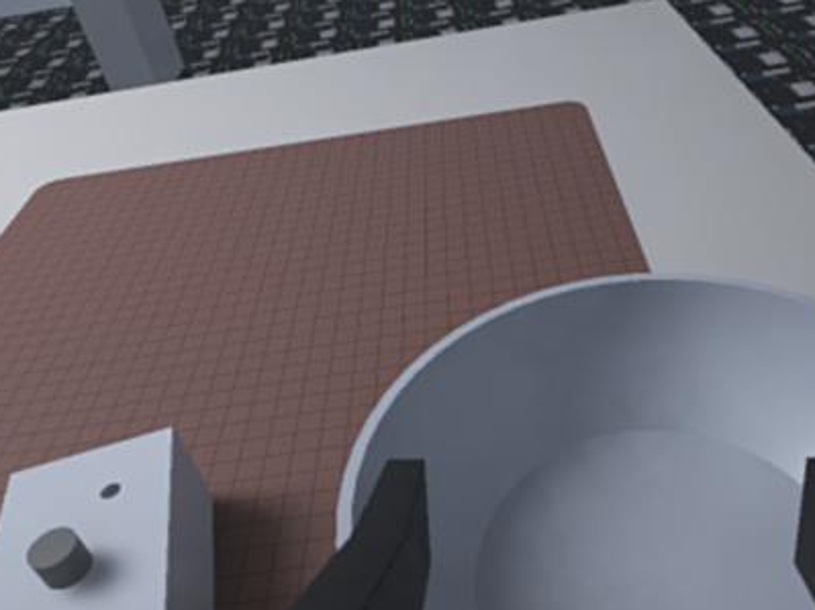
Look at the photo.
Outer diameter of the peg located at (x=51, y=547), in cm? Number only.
1.1
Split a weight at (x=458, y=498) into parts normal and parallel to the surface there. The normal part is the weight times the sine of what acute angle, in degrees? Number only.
44
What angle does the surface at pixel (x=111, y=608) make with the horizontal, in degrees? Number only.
0
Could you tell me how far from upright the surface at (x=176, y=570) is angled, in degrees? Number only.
2
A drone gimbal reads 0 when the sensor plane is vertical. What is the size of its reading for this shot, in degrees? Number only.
36
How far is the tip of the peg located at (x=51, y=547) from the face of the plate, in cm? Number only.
0.8
